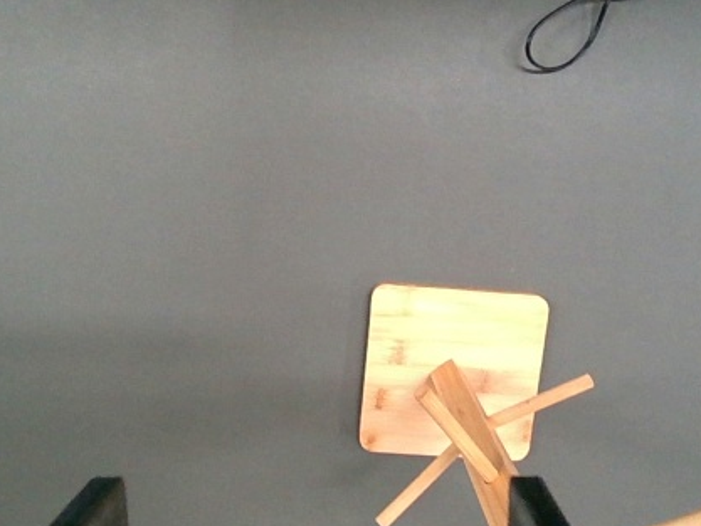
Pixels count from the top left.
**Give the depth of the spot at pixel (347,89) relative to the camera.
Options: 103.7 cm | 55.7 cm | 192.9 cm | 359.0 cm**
55.7 cm

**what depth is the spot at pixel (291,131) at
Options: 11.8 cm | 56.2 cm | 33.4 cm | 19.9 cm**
56.2 cm

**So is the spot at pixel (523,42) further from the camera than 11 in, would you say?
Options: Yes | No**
Yes

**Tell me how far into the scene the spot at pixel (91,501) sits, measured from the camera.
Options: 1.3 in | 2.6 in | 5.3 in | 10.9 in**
5.3 in

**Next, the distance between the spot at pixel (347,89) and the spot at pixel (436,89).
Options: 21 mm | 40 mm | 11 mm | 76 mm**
76 mm

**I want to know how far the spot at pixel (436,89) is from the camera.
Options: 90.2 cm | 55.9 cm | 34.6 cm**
55.9 cm

